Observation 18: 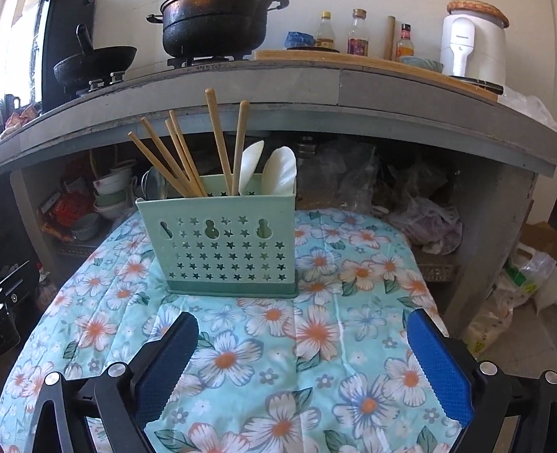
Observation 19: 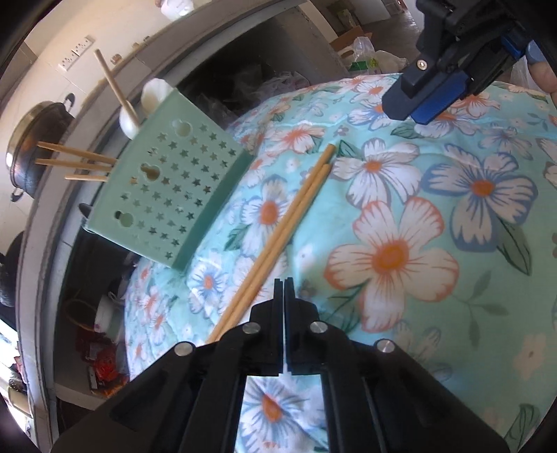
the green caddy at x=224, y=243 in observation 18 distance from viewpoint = 0.282 metres
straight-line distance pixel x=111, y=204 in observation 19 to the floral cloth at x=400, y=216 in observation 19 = 0.245 metres
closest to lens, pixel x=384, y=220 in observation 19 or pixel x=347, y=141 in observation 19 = pixel x=384, y=220 in observation 19
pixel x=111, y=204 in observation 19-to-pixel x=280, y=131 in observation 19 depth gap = 0.066 metres
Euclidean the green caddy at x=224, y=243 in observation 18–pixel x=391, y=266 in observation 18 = 0.241 metres
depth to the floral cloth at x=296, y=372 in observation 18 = 0.221 metres
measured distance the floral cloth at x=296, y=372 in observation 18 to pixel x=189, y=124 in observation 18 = 0.400 metres
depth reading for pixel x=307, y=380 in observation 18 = 0.212 metres
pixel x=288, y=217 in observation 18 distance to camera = 0.259 metres
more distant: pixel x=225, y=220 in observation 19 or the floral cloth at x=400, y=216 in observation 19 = pixel x=225, y=220 in observation 19
